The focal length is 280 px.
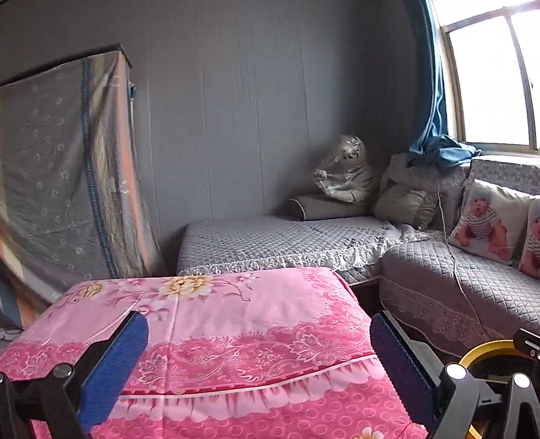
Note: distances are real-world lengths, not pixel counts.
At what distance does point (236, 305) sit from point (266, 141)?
169.7 cm

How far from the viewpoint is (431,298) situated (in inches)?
35.88

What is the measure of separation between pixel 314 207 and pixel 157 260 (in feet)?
3.61

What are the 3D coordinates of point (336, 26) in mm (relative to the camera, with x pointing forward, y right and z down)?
(2014, 622, -1767)

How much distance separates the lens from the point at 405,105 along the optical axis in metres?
2.22

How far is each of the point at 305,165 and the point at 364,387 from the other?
1986 mm

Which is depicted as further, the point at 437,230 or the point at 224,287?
the point at 437,230

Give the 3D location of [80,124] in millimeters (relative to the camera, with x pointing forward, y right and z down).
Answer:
(1185, -1027, -540)

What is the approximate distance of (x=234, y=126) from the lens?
6.416 ft

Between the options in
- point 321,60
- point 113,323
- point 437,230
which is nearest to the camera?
point 113,323

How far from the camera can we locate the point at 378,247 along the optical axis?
1285 millimetres

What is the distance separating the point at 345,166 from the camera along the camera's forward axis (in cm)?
195.0

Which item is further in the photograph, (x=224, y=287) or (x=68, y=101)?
(x=68, y=101)

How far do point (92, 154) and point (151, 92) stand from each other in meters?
0.76

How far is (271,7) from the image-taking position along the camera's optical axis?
183.6 centimetres

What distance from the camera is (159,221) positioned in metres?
1.92

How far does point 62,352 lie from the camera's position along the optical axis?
0.34m

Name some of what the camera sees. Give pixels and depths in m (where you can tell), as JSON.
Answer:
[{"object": "striped cloth", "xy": [41, 194], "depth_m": 1.168}, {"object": "bright window", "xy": [516, 77]}, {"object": "plain grey panelled wall", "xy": [252, 91], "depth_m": 1.943}, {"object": "blue curtain", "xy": [431, 91], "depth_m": 1.553}, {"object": "grey quilted cover", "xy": [462, 274], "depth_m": 0.833}, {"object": "pink floral bedspread", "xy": [243, 346], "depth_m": 0.408}]
